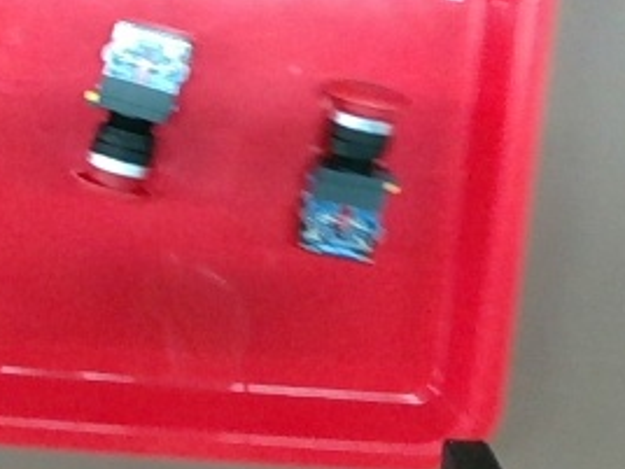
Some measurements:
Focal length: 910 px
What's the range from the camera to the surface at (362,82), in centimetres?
42.4 cm.
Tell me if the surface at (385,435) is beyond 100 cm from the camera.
No.
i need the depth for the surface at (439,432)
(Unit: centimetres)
44.9 cm.
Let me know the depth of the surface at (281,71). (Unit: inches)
16.5 in.
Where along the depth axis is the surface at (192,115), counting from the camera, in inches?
16.5 in.
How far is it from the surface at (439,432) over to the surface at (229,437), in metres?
0.100 m.
